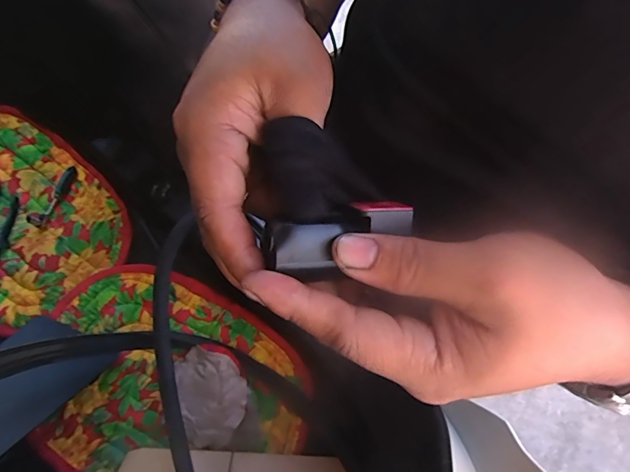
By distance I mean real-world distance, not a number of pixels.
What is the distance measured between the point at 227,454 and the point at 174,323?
233 millimetres

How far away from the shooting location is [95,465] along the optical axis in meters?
0.690

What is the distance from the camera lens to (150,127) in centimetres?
72.5

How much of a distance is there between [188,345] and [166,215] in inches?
9.10

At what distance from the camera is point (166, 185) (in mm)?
764

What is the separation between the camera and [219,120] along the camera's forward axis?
0.593 ft

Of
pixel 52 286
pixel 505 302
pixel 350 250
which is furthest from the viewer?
pixel 52 286

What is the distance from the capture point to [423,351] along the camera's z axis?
0.163m

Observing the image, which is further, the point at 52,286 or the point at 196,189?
the point at 52,286

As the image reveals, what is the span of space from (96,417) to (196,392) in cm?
17.9

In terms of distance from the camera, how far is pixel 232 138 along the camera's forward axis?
18.3 centimetres

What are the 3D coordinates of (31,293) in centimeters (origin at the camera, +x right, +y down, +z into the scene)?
(-51.4, 10.4, 77.7)

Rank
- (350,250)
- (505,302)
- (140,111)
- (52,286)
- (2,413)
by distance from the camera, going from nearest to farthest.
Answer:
(505,302) → (350,250) → (2,413) → (140,111) → (52,286)

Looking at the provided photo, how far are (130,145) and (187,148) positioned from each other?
616 millimetres

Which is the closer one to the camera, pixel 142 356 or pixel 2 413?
pixel 2 413

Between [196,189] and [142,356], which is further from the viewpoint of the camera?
[142,356]

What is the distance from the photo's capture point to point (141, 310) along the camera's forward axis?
76.8cm

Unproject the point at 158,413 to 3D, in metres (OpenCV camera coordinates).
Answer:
(-0.261, 0.296, 0.715)

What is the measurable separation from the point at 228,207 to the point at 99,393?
698 millimetres

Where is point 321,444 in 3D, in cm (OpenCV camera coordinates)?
(1.0, 33.3, 68.7)

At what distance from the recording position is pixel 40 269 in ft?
2.597

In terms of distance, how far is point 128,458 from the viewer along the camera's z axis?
66.9 centimetres

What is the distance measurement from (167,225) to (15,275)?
30.1 cm
